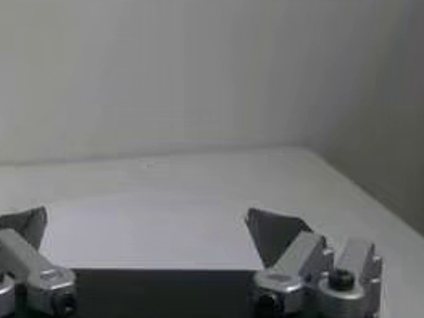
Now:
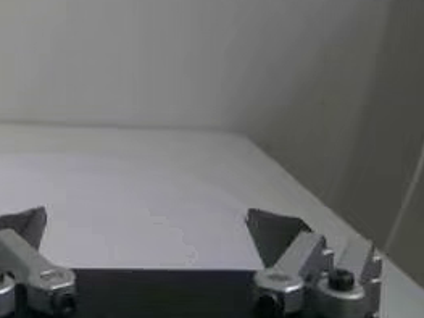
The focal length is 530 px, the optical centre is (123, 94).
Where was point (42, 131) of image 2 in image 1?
[111, 165]
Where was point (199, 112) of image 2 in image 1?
[261, 130]
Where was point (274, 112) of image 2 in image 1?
[338, 121]
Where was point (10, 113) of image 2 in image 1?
[79, 151]
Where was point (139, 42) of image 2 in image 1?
[194, 70]
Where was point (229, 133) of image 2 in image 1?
[294, 147]
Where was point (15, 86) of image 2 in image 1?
[81, 125]
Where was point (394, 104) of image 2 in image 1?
out of view
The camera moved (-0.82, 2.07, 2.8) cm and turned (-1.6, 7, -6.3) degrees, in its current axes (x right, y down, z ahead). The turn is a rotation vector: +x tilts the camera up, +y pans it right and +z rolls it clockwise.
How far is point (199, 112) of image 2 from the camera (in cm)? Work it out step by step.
Match in image 1: (261, 130)
Lens distortion: small
With the camera's turn undone = (261, 130) rotated by (1.6, -7, 6.3) degrees = (190, 126)
Disparity in y = 126 - 112 = 14 px
Pixels from centre = 126 - 94 = 32 px
Depth = (focal length · move down - pixels from centre · move ahead) / disparity = (530 · 2.07 - 32 · 2.8) / 14 = (1097.1 - 89.6) / 14 = 1007.5 / 14 = 72.0 cm
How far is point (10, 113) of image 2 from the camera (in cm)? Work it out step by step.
Match in image 1: (79, 151)
Lens distortion: small
With the camera's turn undone = (79, 151) rotated by (1.6, -7, 6.3) degrees = (8, 128)
Disparity in y = 128 - 113 = 15 px
Pixels from centre = 128 - 94 = 34 px
Depth = (focal length · move down - pixels from centre · move ahead) / disparity = (530 · 2.07 - 34 · 2.8) / 15 = (1097.1 - 95.2) / 15 = 1001.9 / 15 = 66.8 cm
